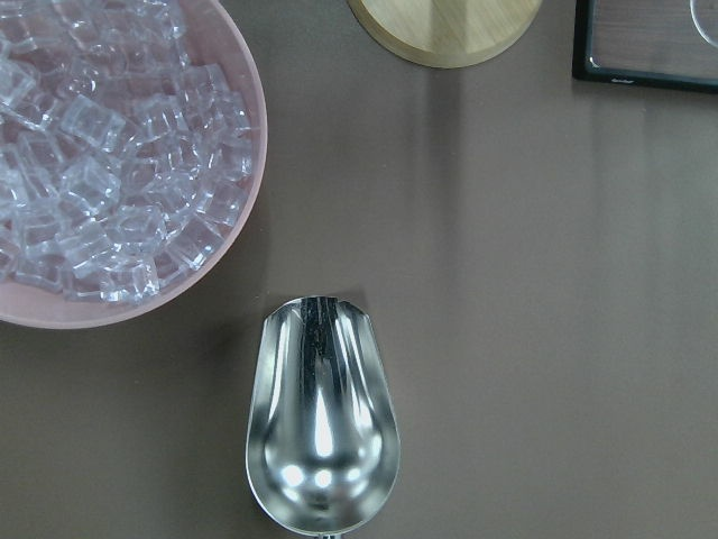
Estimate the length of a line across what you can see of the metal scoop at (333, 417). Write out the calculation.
Physical size ≈ 9.3 cm
Endpoints: (249, 417), (394, 417)
Size in the image = 394 − 249 = 145 px
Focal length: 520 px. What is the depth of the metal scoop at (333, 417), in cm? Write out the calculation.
Distance = focal length × physical size / size in the image = 520 × 9.3 / 145 = 33.4 cm
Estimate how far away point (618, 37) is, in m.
0.376
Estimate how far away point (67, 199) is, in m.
0.291
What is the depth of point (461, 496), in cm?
37.9
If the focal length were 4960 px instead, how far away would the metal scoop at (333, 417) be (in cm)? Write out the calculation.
Distance = focal length × physical size / size in the image = 4960 × 9.3 / 145 = 318.1 cm
